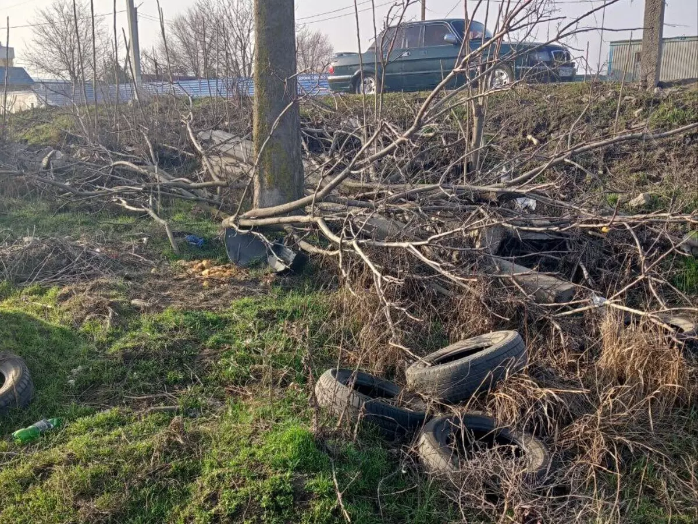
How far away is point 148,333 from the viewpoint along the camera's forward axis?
5.11 m

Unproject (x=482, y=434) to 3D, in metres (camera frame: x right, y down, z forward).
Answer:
(0.91, 1.17, 4.02)

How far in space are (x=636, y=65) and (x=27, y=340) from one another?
10461 millimetres

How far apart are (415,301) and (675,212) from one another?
2.31 meters

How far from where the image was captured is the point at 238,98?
978 centimetres

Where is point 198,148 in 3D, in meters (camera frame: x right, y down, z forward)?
(-2.18, -1.65, 8.58)

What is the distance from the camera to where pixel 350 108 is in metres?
9.98

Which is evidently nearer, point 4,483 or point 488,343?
point 4,483

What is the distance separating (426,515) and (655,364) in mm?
2215

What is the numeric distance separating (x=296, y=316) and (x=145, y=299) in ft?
5.19

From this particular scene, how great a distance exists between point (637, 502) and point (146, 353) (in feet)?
12.2

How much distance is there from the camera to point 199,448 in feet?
12.3

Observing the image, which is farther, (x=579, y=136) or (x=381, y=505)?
(x=579, y=136)

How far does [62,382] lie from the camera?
15.1ft

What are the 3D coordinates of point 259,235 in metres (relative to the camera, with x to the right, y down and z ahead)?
(-1.03, -0.30, 6.75)

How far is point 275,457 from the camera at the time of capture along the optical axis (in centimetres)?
355

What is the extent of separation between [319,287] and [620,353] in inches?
122

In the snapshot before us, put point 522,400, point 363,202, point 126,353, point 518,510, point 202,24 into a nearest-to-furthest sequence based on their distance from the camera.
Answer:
point 518,510 < point 522,400 < point 126,353 < point 363,202 < point 202,24

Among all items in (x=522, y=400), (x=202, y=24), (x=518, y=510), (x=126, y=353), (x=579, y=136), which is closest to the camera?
(x=518, y=510)

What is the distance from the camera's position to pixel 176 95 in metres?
11.9

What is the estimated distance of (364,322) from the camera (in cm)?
523

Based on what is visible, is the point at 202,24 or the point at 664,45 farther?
the point at 664,45

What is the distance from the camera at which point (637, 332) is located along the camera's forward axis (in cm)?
449
